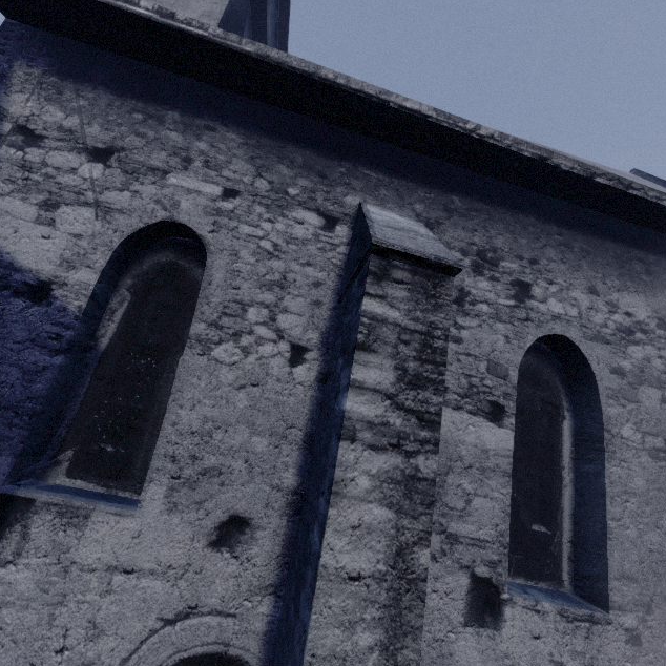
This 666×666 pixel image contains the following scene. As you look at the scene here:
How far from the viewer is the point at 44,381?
9.34ft

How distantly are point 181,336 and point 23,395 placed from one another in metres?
1.30

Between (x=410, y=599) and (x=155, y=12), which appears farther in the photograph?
(x=155, y=12)

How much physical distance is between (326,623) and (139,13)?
5.02 meters

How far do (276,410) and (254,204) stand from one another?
2168 millimetres

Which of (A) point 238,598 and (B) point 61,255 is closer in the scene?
(A) point 238,598

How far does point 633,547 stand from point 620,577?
332 millimetres

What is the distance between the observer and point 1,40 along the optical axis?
3.55m

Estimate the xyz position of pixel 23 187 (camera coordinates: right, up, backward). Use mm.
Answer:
(-2956, 1391, -3214)

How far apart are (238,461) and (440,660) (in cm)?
241

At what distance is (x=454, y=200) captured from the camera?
407 cm

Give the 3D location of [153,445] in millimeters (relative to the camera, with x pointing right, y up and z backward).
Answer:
(-1691, -1064, -3168)

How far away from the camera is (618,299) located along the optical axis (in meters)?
4.14

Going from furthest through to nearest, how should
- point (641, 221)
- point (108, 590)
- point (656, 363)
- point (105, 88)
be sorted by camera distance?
point (641, 221) > point (656, 363) > point (105, 88) > point (108, 590)

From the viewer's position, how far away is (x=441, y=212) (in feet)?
13.1

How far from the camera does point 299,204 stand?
12.1ft

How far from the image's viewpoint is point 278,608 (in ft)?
9.00

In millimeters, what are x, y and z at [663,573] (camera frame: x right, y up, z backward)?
(3333, -2421, -3387)

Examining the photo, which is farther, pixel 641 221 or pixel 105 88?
pixel 641 221

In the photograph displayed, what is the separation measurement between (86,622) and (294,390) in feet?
7.55

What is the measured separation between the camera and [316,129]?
156 inches

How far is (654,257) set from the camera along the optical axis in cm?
441

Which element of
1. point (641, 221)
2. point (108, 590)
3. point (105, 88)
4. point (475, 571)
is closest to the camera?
point (108, 590)
